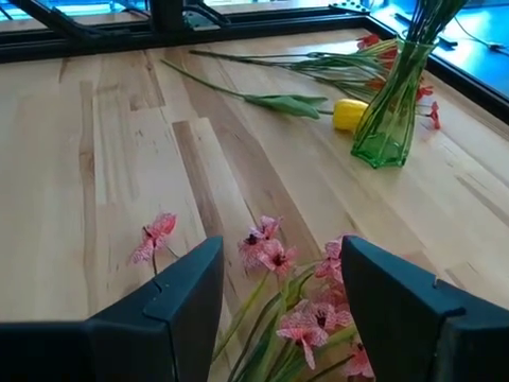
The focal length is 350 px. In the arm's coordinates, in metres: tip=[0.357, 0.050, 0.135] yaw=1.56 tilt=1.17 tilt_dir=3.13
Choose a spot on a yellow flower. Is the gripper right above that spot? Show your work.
Yellow flower: at (350, 107)
Where the gripper would land: below the image
Error right in the image ≈ 0.100 m
Error up in the image ≈ 0.291 m
Image right, in the arm's axes = (cos(yaw), sin(yaw)) = (cos(1.56), sin(1.56)) = (0.011, 1.000)
Image up, in the arm's axes = (-sin(yaw), cos(yaw)) = (-1.000, 0.011)
Move = error right × image right + error up × image up = 0.100 × (0.011, 1.000) + 0.291 × (-1.000, 0.011) = (-0.290, 0.103) m
Target = tip + move = (0.357, 0.050) + (-0.290, 0.103) = (0.067, 0.153) m
Distance to move = √((-0.290)² + 0.103²) = 0.308 m
Lined up (within 0.02 m)? 0.308 ≥ 0.02, so no
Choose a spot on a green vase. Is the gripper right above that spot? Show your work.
Green vase: at (383, 136)
Where the gripper would land: below the image
Error right in the image ≈ 0.123 m
Error up in the image ≈ 0.234 m
Image right, in the arm's axes = (cos(yaw), sin(yaw)) = (cos(1.56), sin(1.56)) = (0.011, 1.000)
Image up, in the arm's axes = (-sin(yaw), cos(yaw)) = (-1.000, 0.011)
Move = error right × image right + error up × image up = 0.123 × (0.011, 1.000) + 0.234 × (-1.000, 0.011) = (-0.233, 0.126) m
Target = tip + move = (0.357, 0.050) + (-0.233, 0.126) = (0.124, 0.176) m
Distance to move = √((-0.233)² + 0.126²) = 0.265 m
Lined up (within 0.02 m)? 0.265 ≥ 0.02, so no
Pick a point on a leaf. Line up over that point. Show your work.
Leaf: at (296, 106)
Where the gripper would land: below the image
Error right in the image ≈ 0.041 m
Error up in the image ≈ 0.317 m
Image right, in the arm's axes = (cos(yaw), sin(yaw)) = (cos(1.56), sin(1.56)) = (0.011, 1.000)
Image up, in the arm's axes = (-sin(yaw), cos(yaw)) = (-1.000, 0.011)
Move = error right × image right + error up × image up = 0.041 × (0.011, 1.000) + 0.317 × (-1.000, 0.011) = (-0.317, 0.044) m
Target = tip + move = (0.357, 0.050) + (-0.317, 0.044) = (0.040, 0.094) m
Distance to move = √((-0.317)² + 0.044²) = 0.320 m
Lined up before moving (within 0.02 m)? 0.320 ≥ 0.02, so no
